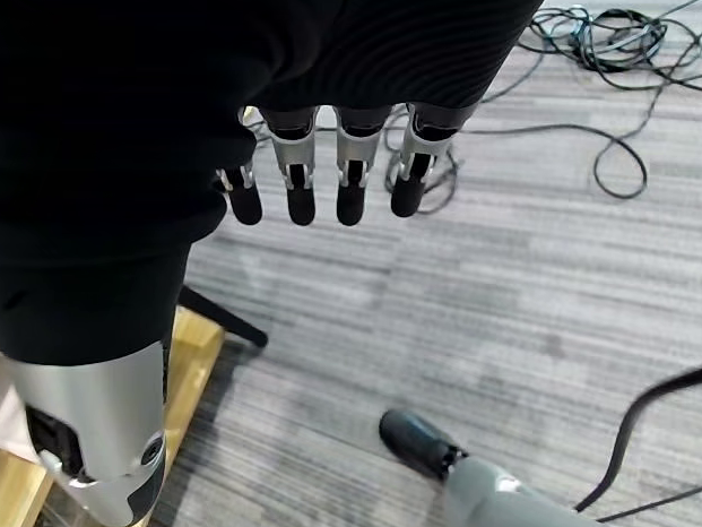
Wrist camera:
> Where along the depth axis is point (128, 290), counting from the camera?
Roughly 6.3 centimetres
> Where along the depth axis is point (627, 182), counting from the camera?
Roughly 67.8 centimetres
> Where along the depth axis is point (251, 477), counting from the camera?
Roughly 59.0 centimetres
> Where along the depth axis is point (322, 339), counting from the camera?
Roughly 66.7 centimetres
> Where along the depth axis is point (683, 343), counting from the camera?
Roughly 55.2 centimetres
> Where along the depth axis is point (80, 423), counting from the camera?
Roughly 7.0 centimetres
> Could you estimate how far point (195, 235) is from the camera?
Roughly 6.7 centimetres
